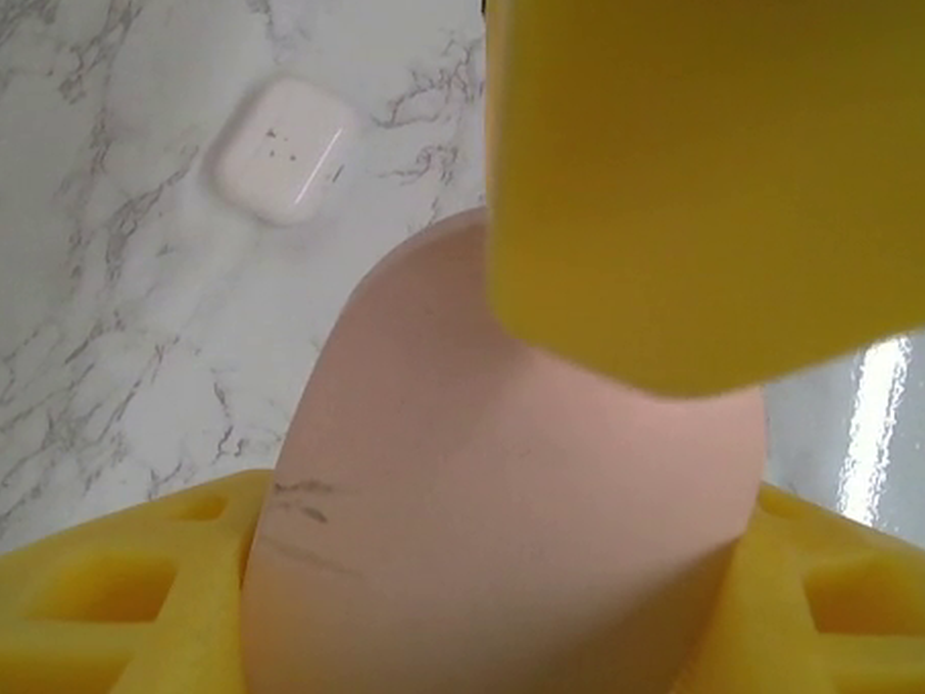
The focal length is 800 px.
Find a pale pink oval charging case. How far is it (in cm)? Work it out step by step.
Location: (499, 529)
Opposite edges: (287, 443), (702, 620)
Size in the image = √((702 − 287)² + (620 − 443)²) = 451 px
Real size ≈ 3.8 cm
Distance = focal length × real size / size in the image = 800 × 3.8 / 451 = 6.7 cm
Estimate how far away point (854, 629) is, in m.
0.066
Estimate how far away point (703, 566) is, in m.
0.066
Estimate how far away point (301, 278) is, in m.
0.322
